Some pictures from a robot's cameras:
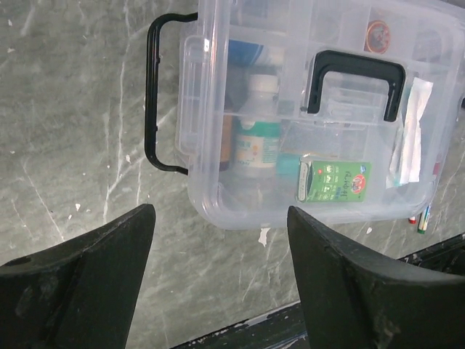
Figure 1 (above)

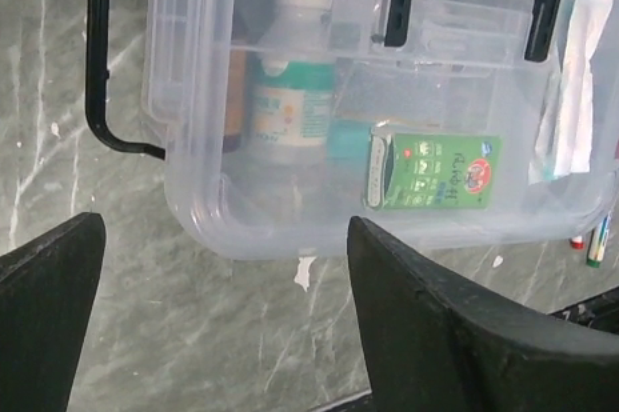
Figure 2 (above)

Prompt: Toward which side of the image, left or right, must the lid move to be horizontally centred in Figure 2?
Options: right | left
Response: left

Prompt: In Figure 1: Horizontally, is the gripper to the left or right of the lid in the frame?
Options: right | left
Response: left

